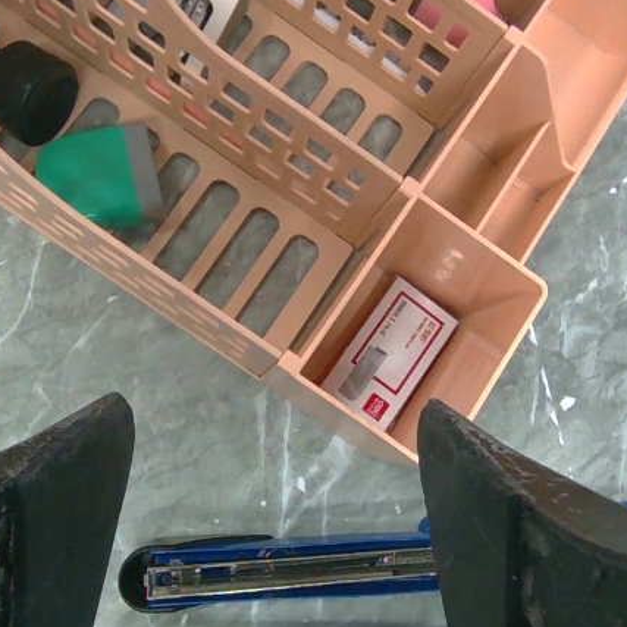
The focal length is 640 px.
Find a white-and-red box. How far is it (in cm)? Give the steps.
Position in the image: (376, 373)
Edges: (358, 331), (422, 375)
Size in pixels = √((422 − 358)² + (375 − 331)²) = 78 px
Physical size ≈ 3.7 cm
Depth = focal length × physical size ÷ size in pixels = 640 × 3.7 ÷ 78 = 30.4 cm
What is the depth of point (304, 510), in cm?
30.2
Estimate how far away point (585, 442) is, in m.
0.33
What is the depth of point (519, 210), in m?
0.32
